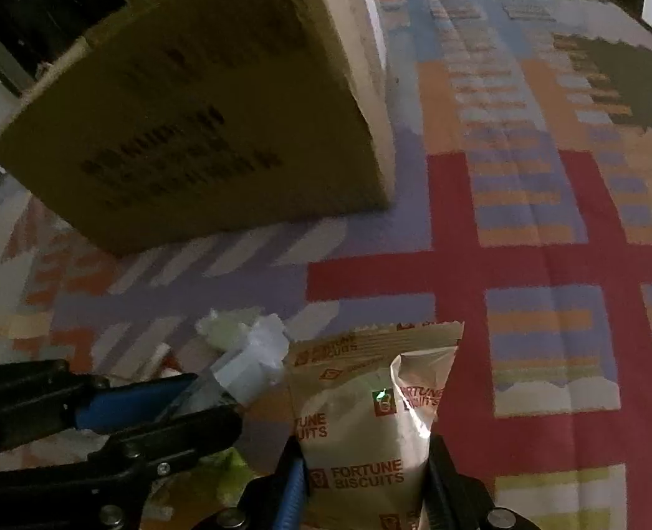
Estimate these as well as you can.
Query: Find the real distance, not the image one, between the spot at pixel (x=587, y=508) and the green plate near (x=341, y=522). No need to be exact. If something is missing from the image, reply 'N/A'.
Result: N/A
Query: Where in the image do you see a tan biscuit packet, and how far from the camera (in millimeters)? If something is missing from the image, reply 'N/A'.
Result: (x=366, y=431), 94 mm
Query: please estimate depth for the spot at pixel (x=366, y=164)
No need to be exact.
Result: Approximately 185 mm.
Query: Locate the large cardboard box and estimate the distance from the camera (millimeters). If something is missing from the image, reply 'N/A'.
Result: (x=235, y=120), 165 mm
